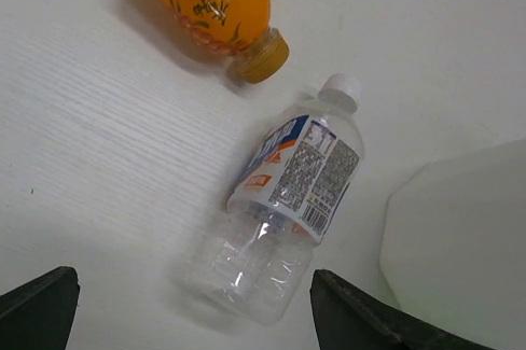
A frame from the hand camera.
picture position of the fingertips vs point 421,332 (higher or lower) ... higher
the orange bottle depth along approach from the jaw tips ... 19.3 cm
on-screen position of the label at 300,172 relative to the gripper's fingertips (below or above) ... above
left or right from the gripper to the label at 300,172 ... right
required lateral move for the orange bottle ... right
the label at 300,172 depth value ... 27.9 cm
